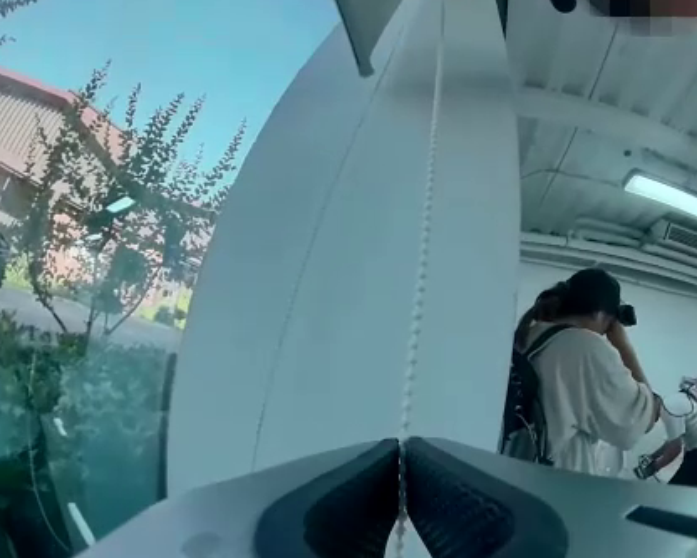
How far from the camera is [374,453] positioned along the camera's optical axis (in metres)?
0.080

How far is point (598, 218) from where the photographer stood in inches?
67.12

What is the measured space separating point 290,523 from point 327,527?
1.7 cm

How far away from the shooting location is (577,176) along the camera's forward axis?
4.831 ft

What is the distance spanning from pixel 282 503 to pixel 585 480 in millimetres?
83

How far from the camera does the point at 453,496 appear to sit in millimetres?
57

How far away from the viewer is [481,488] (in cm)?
4.9

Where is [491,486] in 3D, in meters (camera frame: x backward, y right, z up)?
(-0.049, 0.038, -0.058)

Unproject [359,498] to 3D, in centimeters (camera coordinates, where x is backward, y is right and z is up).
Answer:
(-6.5, 0.1, -7.1)

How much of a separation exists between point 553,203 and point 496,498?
2.678 m

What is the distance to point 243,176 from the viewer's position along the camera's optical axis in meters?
0.340

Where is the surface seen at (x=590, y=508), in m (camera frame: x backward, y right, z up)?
(-0.027, 0.054, -0.052)

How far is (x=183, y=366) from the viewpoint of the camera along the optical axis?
28.2 centimetres

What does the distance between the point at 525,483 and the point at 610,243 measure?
2909 mm

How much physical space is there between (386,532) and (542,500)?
0.067 metres

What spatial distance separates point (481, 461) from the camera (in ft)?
0.204

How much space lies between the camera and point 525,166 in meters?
1.654

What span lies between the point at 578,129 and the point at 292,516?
214.7cm
